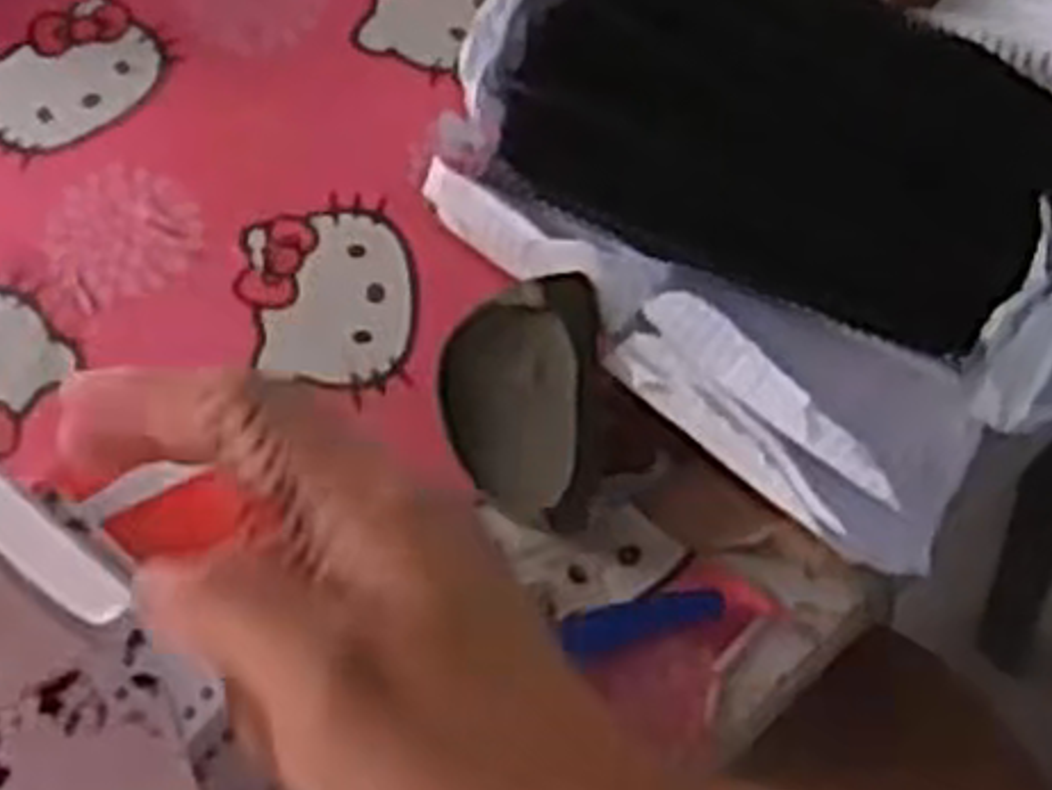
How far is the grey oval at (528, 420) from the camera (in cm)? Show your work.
Edges: (548, 277), (548, 532)
Actual span ≈ 9.7 cm
Apparent span = 532 - 277 = 255 px
Focal length ≈ 1730 px
Depth = focal length · actual span / apparent span = 1730 · 9.7 / 255 = 65.8 cm
